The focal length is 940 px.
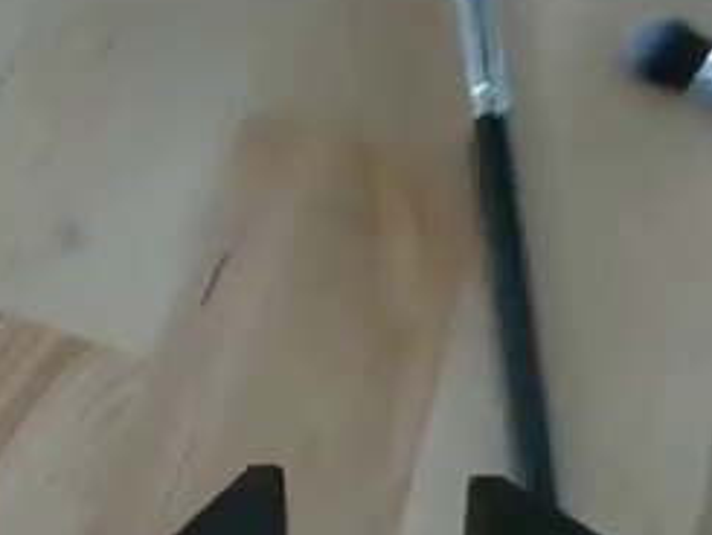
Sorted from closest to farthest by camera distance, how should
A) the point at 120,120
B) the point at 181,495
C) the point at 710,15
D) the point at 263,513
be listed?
the point at 263,513 → the point at 181,495 → the point at 120,120 → the point at 710,15

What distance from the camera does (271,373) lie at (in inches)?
5.43

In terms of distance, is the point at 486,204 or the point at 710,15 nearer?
the point at 486,204

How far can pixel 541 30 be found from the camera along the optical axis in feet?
0.562

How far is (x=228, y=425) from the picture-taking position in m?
0.134

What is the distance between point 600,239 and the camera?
0.155 meters

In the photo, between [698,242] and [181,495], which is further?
[698,242]

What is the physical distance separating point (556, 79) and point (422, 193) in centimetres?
3.4

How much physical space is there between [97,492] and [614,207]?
3.68 inches

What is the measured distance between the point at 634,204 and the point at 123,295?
84 mm

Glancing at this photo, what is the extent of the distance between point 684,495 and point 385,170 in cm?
6.8

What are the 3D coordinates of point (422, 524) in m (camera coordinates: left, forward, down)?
(-0.009, 0.132, 0.037)

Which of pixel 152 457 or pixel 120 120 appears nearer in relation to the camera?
pixel 152 457

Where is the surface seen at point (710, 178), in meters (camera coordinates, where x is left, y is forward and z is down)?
(-0.059, 0.163, -0.015)

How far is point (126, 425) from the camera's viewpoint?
0.132 metres

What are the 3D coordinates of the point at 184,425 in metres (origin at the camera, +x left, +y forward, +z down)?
(0.025, 0.133, 0.023)

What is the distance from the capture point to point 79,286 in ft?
0.457

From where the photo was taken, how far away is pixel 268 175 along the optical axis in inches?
5.97

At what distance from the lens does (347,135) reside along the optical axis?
157mm

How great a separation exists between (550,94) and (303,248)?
0.172 feet

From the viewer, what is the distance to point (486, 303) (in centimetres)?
14.8

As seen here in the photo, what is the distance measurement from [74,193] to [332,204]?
4.0 cm

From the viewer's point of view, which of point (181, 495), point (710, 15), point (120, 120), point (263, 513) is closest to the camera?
point (263, 513)
